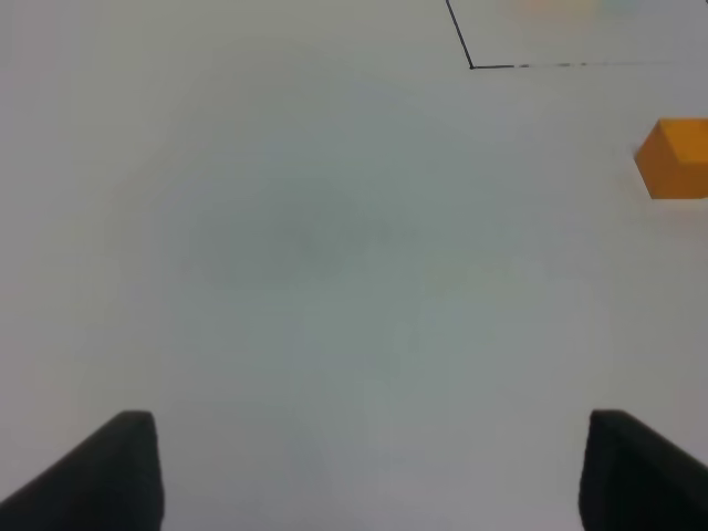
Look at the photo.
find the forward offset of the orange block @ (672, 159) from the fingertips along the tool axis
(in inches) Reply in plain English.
Measured along the approach axis, the fingertips are short of the orange block @ (672, 159) by 12.9 inches.
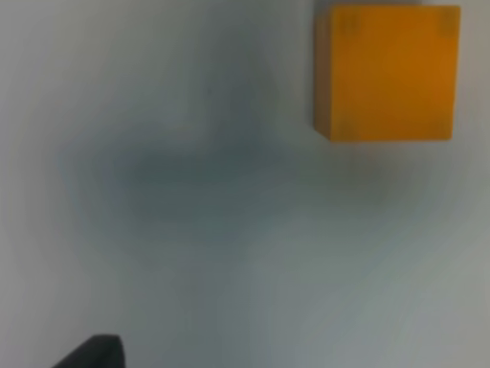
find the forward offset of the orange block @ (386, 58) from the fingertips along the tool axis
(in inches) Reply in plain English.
Measured along the approach axis, the fingertips are short of the orange block @ (386, 58) by 3.4 inches.
